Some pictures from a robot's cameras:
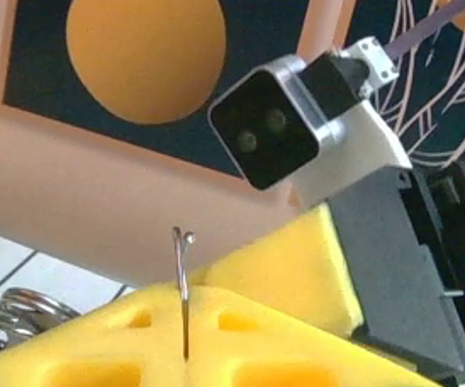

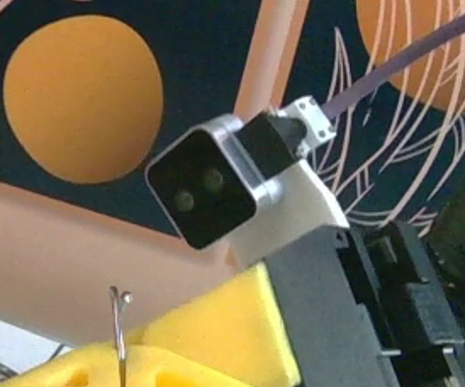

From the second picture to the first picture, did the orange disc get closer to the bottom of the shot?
no
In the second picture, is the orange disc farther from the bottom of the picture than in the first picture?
no
